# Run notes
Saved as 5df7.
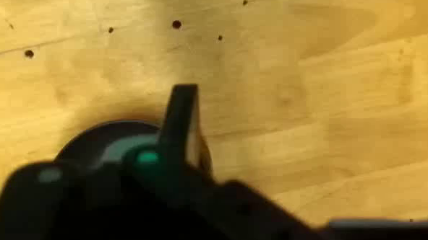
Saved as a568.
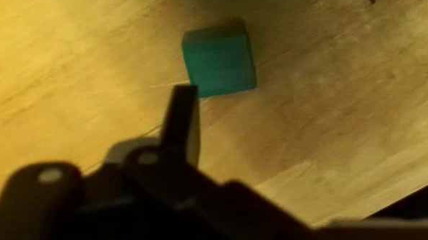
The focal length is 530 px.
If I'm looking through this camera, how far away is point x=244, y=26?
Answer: 34.8 centimeters
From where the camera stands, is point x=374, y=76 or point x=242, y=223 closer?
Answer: point x=242, y=223
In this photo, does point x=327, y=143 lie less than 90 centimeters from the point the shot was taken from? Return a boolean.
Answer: true
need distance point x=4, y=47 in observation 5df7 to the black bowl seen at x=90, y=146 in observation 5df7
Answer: 14.1 centimeters
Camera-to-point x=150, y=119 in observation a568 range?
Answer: 39.1 centimeters
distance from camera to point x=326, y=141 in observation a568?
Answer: 38.6 centimeters
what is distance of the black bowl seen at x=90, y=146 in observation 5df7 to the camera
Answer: 59.3 centimeters
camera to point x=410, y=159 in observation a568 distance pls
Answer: 38.7 centimeters
